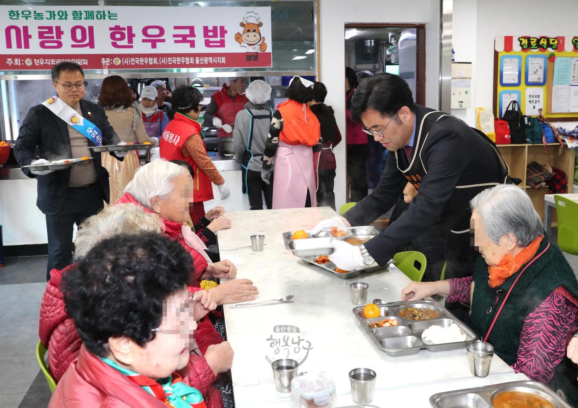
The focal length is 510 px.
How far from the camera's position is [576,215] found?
351 centimetres

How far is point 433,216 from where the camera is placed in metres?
2.12

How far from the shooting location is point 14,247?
209 inches

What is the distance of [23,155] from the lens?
3.42 meters

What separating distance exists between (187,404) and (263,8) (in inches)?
189

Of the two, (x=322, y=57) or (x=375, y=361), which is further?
(x=322, y=57)

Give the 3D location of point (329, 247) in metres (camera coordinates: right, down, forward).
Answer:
(0.18, 0.19, 2.26)

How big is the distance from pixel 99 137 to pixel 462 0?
410 centimetres

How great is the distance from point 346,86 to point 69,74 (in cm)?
309

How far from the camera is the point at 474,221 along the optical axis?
1.79 meters

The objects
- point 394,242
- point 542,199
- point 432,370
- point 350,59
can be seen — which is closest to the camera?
point 432,370

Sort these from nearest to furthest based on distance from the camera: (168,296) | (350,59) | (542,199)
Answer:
(168,296) → (542,199) → (350,59)

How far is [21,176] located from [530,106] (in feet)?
18.5

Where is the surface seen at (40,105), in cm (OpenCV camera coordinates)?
(-173, -69, 356)

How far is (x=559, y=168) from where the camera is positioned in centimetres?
609

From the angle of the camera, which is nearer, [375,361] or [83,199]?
[375,361]

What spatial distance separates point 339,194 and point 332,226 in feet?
9.80

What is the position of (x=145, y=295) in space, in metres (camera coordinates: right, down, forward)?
(-0.29, 0.19, 1.04)

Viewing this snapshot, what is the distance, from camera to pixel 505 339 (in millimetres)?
1712

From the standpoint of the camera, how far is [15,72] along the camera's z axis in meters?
5.05

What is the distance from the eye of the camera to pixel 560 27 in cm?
588

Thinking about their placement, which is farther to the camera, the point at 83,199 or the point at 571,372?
the point at 83,199

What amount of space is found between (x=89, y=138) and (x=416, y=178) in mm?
2387
